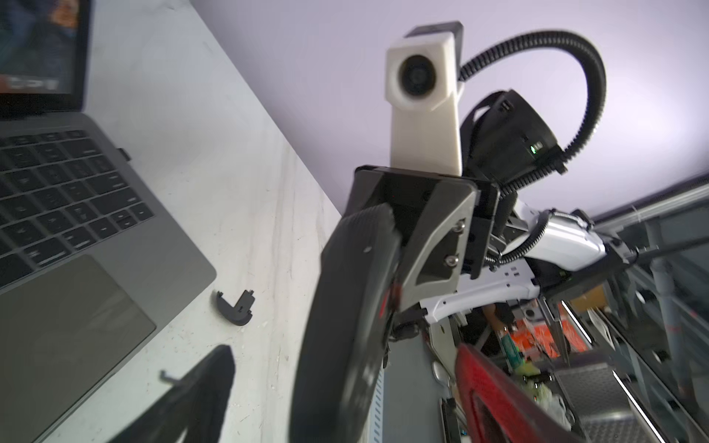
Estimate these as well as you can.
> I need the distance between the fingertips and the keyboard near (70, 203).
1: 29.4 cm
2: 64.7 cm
1
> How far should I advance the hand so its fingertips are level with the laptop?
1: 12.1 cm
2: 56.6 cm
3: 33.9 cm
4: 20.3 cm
1
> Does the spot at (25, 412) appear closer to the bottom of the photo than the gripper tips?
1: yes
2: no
1
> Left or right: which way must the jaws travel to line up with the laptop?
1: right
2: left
2
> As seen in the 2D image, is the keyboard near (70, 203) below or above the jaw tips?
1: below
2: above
2
